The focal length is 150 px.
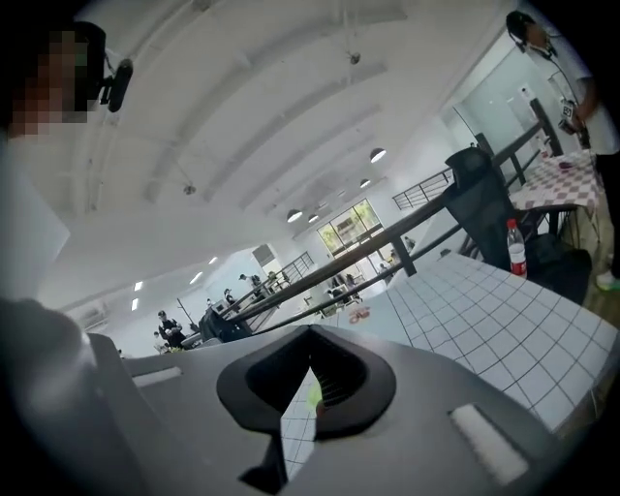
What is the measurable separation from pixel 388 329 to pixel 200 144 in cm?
318.4

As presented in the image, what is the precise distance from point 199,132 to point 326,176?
4109 mm

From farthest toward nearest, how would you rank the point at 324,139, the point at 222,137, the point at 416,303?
the point at 324,139 > the point at 222,137 > the point at 416,303

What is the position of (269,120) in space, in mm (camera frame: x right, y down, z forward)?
(-757, -2406, 2136)

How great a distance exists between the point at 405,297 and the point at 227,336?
47.68 inches

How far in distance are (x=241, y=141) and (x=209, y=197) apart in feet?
4.962

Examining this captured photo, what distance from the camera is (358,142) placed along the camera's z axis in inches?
150.49

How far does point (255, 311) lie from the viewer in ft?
3.429

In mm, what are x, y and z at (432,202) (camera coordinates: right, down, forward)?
(692, -272, 673)

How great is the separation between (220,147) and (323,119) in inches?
88.34

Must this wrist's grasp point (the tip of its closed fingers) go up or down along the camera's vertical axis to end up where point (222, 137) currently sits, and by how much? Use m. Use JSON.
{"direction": "up", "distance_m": 2.003}

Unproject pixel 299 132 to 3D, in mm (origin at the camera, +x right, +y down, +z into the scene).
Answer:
(-242, -2608, 2713)

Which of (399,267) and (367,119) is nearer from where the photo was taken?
(399,267)

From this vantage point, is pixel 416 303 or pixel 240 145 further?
pixel 240 145

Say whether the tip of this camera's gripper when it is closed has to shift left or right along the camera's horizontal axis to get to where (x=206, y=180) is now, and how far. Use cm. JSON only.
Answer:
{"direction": "left", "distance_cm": 215.1}

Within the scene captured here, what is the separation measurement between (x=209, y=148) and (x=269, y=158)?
1367 millimetres

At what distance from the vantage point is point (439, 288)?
485 mm

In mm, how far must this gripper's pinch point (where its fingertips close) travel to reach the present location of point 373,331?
566

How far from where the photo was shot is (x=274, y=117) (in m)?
2.123

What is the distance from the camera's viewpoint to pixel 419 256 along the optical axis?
0.757 meters

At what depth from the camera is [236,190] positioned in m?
3.336

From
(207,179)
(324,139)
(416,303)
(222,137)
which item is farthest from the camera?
(324,139)

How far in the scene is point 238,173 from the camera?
114.73 inches

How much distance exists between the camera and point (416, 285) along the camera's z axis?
608 millimetres

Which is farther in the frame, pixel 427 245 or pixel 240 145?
pixel 240 145

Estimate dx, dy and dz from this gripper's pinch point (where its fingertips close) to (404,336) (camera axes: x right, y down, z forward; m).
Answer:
(0.327, 0.241, 0.303)

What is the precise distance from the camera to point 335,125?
290.1 centimetres
